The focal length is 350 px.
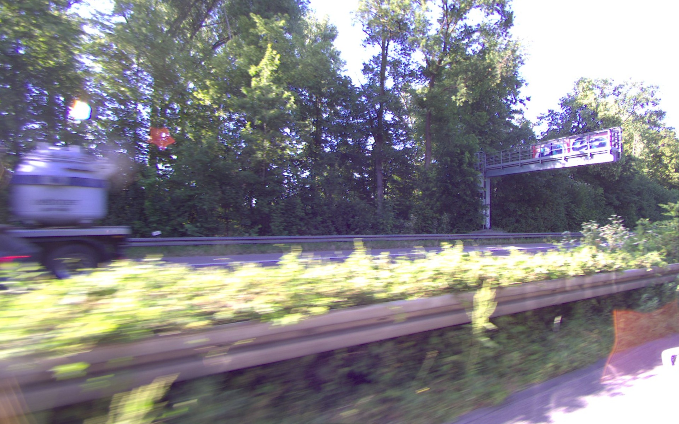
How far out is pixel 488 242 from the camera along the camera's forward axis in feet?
77.2

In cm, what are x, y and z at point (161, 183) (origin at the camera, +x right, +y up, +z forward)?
(-506, 83, 977)

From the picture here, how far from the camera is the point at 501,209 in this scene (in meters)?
31.3

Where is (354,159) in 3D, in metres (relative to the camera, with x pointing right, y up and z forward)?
(0.99, 4.25, 27.83)

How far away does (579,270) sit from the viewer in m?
4.55

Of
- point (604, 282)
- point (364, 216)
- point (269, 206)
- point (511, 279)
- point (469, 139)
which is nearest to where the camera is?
point (511, 279)

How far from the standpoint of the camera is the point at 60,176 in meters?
8.97

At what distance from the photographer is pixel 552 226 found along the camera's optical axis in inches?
1335

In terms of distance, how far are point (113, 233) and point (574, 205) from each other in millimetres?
41141

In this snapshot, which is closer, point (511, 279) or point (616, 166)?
point (511, 279)

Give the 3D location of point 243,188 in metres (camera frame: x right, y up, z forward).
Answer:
(-5.36, 1.36, 18.86)

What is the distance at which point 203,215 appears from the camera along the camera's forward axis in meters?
17.5

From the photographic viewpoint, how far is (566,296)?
4.46 meters

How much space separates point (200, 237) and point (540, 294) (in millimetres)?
13995

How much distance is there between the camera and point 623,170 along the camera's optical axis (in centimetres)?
4039

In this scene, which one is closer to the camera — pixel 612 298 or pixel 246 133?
pixel 612 298

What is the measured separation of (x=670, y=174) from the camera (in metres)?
62.1

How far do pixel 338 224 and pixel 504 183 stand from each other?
1733 cm

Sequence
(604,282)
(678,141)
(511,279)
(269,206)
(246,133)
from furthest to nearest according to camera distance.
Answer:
(678,141) → (269,206) → (246,133) → (604,282) → (511,279)

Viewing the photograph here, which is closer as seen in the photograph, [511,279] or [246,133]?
[511,279]

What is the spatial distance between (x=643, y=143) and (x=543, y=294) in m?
84.1

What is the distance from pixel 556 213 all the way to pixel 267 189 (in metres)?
28.9

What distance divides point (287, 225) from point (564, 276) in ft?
55.0
